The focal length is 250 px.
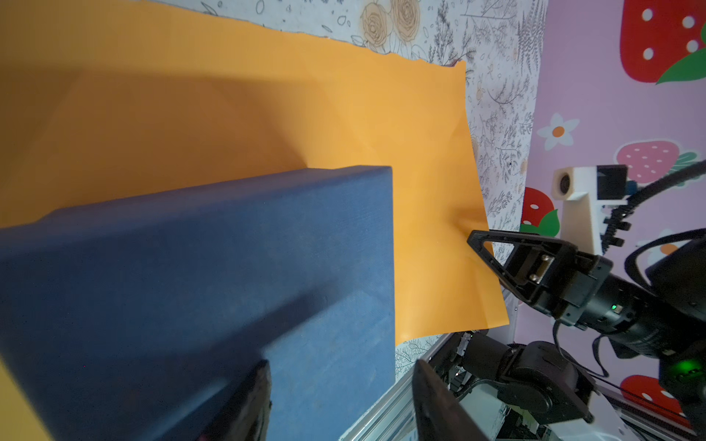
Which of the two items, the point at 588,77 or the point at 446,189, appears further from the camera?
the point at 588,77

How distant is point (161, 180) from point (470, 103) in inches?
12.99

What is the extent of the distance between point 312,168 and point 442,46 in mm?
193

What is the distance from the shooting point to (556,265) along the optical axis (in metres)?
0.234

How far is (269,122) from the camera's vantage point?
6.01 inches

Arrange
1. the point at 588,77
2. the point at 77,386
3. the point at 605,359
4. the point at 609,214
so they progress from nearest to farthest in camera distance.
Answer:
the point at 77,386 → the point at 609,214 → the point at 588,77 → the point at 605,359

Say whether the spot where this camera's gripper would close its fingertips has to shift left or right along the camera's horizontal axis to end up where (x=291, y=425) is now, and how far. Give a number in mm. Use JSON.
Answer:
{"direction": "left", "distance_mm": 22}

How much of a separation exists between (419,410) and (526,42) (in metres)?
0.503

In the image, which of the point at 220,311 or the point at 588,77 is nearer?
the point at 220,311

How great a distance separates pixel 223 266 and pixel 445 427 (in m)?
0.076

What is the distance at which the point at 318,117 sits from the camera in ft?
0.568

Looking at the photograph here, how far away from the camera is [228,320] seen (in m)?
0.083

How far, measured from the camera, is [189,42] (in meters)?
0.121

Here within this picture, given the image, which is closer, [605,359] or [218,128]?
[218,128]

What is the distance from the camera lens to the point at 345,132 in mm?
191

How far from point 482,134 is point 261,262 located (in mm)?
363

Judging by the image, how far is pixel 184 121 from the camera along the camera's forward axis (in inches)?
4.95

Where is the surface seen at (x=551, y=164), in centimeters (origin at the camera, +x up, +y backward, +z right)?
(12.9, -50.7, 43.1)

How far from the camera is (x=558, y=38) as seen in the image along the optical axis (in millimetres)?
440

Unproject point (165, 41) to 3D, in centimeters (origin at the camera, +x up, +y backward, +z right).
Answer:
(8.4, -11.6, -8.3)

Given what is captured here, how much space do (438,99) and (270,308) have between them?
0.852 ft

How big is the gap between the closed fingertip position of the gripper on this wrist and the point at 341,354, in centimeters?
2.9

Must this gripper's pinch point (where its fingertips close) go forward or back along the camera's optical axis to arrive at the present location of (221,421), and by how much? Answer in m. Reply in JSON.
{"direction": "back", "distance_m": 0.029}

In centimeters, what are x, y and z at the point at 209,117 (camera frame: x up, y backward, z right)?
(5.7, -13.2, -7.1)

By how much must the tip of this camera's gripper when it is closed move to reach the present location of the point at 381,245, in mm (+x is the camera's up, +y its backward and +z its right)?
(44, -31, 21)

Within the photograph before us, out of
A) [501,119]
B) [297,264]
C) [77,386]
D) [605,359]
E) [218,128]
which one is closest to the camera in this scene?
[77,386]

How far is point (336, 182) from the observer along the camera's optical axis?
0.101 meters
